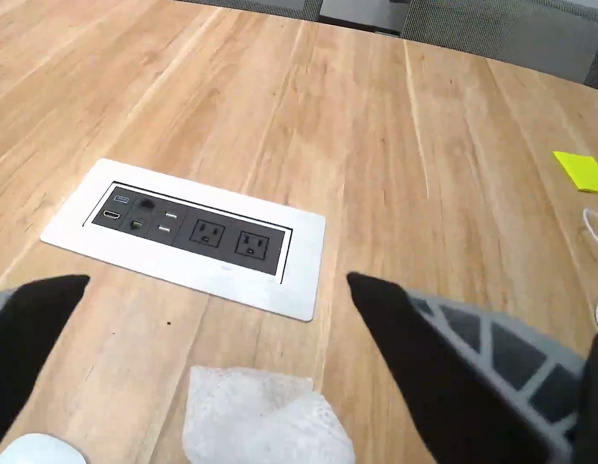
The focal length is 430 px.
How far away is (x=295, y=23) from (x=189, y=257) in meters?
0.57

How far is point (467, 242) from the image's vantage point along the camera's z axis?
1.482 feet

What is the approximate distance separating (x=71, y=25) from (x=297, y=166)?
0.48 m

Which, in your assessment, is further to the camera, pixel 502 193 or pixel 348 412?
pixel 502 193

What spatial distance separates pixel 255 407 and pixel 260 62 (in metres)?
0.50

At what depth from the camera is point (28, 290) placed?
86 millimetres

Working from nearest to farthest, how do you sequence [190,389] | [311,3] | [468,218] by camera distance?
[190,389], [468,218], [311,3]

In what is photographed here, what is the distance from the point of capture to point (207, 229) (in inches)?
15.37

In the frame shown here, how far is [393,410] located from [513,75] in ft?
2.25

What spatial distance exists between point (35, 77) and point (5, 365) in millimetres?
566

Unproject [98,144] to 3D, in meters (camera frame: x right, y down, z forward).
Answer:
(-0.221, -0.095, 0.435)

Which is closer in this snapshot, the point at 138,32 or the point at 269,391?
the point at 269,391

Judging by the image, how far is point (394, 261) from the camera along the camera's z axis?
414mm

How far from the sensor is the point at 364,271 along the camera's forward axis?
0.40 m

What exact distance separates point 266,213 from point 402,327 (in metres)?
0.33

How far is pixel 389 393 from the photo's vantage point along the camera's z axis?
0.33 meters

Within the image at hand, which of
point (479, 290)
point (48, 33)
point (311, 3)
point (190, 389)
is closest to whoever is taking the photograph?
point (190, 389)

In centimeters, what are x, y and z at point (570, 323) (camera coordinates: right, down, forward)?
(25.6, 8.8, 40.9)

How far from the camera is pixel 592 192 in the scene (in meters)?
0.56

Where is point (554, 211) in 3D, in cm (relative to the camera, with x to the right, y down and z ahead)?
(30.4, -2.0, 51.7)

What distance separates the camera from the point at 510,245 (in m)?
0.46

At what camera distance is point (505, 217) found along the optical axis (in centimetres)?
49.0

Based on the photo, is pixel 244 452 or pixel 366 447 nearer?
pixel 244 452
